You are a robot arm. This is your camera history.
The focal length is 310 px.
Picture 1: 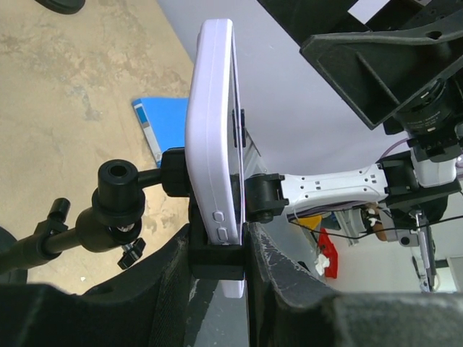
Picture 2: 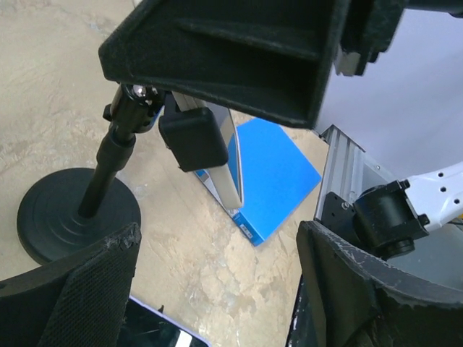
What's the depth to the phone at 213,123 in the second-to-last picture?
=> 8.7 centimeters
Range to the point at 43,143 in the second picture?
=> 34.2 centimeters
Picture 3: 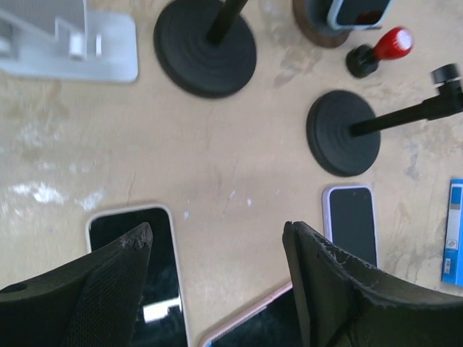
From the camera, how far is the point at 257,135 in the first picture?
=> 86.8 centimeters
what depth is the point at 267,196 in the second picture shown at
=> 45.4 centimeters
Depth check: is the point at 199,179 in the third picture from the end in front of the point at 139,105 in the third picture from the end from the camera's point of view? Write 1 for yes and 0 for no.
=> 1
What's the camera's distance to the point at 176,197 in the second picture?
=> 39.3 centimeters
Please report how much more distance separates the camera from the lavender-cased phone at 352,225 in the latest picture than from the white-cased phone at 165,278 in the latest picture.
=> 9.0 centimeters
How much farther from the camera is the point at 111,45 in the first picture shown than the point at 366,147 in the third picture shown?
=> 13.9 centimeters
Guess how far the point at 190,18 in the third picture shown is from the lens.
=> 31.5 centimeters
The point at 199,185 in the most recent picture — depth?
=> 32.0 centimeters
